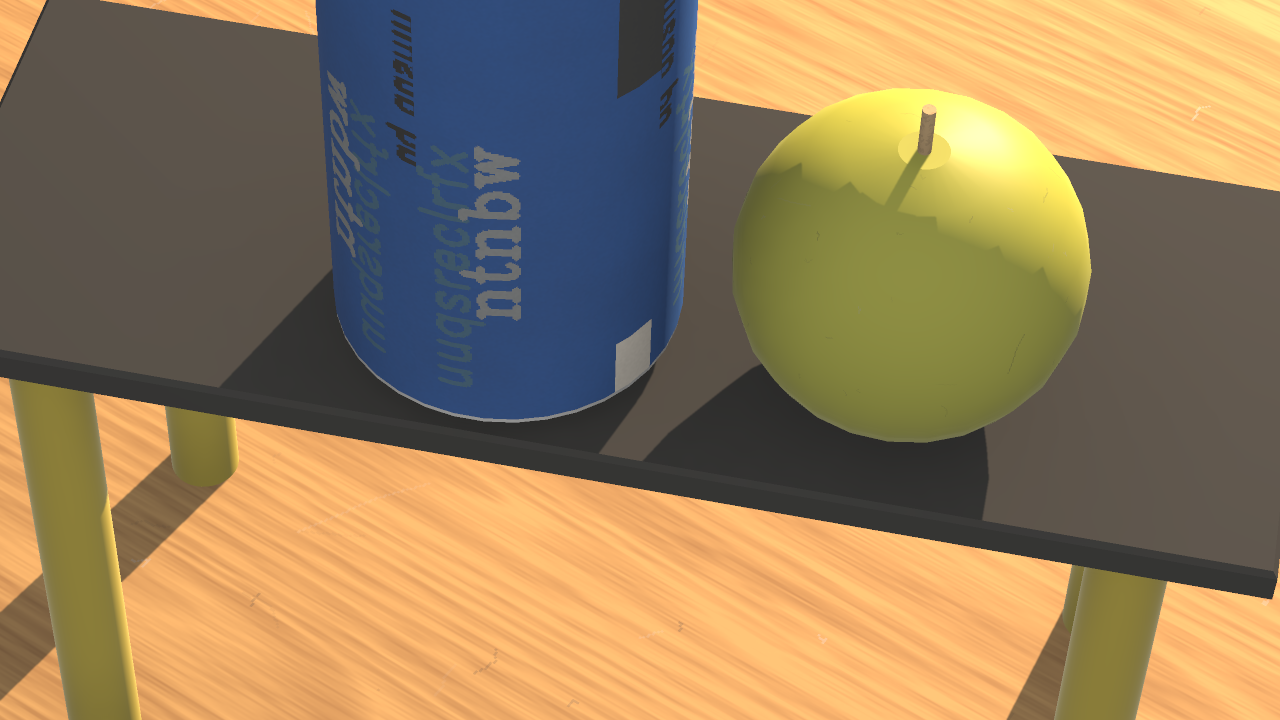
Q: Estimate how far from the lens the spot at x=1185, y=235 is. (Unit: millimetres) Return JSON.
A: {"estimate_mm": 681}
Q: What's the depth of the spot at x=948, y=342 in this frame? (Unit: millimetres) Return JSON.
A: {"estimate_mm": 605}
Q: The spot at x=37, y=85 — depth? (Unit: millimetres) Return JSON.
A: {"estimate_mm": 700}
